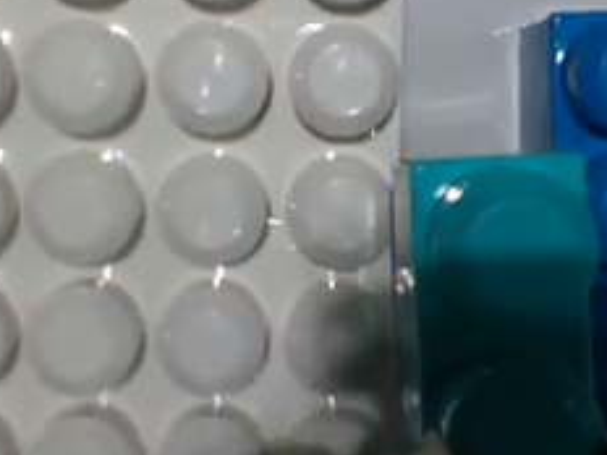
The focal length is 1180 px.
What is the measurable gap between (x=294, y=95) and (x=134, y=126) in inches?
1.63

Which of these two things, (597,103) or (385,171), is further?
(385,171)

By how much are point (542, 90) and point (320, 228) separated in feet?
0.216

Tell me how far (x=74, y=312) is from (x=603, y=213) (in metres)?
0.129

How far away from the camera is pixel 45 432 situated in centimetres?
29.6

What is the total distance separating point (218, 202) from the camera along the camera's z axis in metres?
0.287

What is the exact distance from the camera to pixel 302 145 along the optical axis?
0.977 ft

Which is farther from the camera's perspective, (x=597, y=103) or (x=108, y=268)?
(x=108, y=268)

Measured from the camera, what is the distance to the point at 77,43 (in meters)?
0.283

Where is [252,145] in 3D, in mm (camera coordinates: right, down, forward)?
(-13, -21, 297)

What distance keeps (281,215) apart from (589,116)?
7.9 centimetres

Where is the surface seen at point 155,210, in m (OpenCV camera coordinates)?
(-0.037, -0.004, 0.297)

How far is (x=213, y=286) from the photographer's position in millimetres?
295

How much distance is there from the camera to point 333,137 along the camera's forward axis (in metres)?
0.297

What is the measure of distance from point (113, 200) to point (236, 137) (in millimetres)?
34

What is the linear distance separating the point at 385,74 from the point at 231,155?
44mm

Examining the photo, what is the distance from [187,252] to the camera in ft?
0.955

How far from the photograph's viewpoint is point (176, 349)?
29.3 cm

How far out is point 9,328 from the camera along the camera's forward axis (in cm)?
29.5

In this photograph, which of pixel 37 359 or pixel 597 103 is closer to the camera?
pixel 597 103

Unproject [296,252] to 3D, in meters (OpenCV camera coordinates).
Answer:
(-0.002, 0.006, 0.301)
